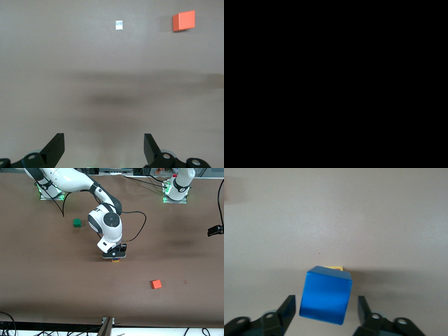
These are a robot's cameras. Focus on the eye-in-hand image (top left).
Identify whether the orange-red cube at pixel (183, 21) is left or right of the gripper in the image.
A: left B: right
B: right
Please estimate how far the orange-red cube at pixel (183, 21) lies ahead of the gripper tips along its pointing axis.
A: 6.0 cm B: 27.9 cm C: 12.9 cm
B: 27.9 cm
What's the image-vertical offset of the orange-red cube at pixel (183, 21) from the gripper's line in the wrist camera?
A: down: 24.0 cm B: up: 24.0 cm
B: up: 24.0 cm
